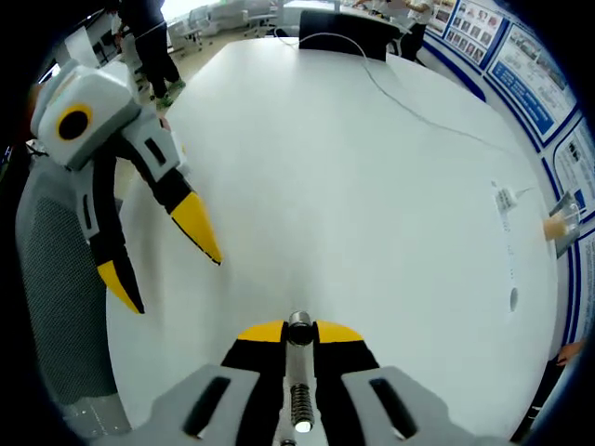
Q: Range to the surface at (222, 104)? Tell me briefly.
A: Close to 23.6 centimetres.
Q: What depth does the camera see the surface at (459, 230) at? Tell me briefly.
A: I'd say 18.9 centimetres.
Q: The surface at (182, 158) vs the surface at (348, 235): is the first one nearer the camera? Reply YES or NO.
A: YES
